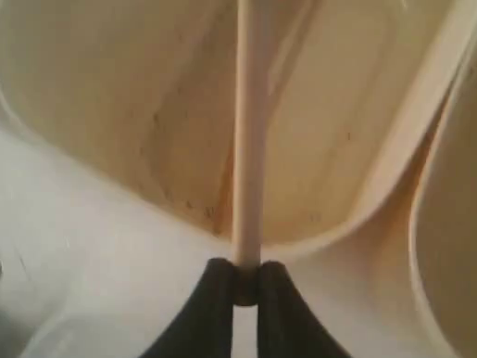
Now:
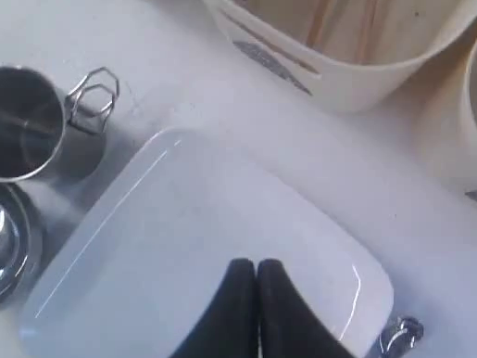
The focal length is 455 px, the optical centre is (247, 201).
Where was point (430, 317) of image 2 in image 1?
out of view
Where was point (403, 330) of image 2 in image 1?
out of view
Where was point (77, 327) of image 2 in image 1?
out of view
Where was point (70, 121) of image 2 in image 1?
out of view
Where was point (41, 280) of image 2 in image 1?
out of view
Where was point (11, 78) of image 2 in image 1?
out of view
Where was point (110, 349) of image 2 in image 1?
out of view
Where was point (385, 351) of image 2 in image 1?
out of view
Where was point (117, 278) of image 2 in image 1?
out of view
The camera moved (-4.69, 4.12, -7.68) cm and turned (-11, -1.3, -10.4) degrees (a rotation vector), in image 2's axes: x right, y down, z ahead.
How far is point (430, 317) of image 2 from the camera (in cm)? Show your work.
Match in image 1: out of view, so can't triangulate
Estimated depth ≈ 36.3 cm
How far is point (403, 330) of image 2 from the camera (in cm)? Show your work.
Match in image 1: out of view, so can't triangulate
Estimated depth ≈ 36.1 cm
